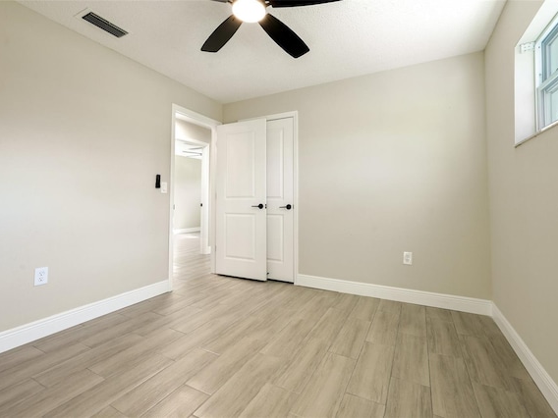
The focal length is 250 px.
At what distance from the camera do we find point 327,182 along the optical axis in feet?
9.83

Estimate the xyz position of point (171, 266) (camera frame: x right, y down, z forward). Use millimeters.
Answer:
(-1247, 667, 2895)

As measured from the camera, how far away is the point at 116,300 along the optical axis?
239cm

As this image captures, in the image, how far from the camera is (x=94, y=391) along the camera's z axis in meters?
1.34

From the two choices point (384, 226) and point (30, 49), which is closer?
point (30, 49)

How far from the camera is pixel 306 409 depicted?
3.96 ft

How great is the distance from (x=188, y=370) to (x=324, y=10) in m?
2.63

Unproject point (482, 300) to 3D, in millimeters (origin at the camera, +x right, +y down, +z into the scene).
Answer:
(1890, 851, 2289)

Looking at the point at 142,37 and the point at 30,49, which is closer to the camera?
the point at 30,49

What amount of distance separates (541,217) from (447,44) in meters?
1.78

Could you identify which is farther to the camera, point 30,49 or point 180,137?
point 180,137

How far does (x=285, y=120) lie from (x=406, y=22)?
162cm

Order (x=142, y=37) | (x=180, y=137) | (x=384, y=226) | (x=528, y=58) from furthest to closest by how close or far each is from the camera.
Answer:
1. (x=180, y=137)
2. (x=384, y=226)
3. (x=142, y=37)
4. (x=528, y=58)

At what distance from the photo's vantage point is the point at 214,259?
3602 millimetres

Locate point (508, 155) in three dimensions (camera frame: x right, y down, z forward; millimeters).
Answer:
(1685, -393, 1811)

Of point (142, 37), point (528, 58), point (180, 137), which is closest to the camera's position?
point (528, 58)

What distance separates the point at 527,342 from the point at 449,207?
1248 mm

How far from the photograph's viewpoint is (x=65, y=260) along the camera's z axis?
80.7 inches

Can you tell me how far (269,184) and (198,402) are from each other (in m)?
2.49

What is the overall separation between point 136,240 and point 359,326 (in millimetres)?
2295

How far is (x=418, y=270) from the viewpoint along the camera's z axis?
8.34 feet

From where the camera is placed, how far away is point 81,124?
2.14 meters

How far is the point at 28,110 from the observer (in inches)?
72.9
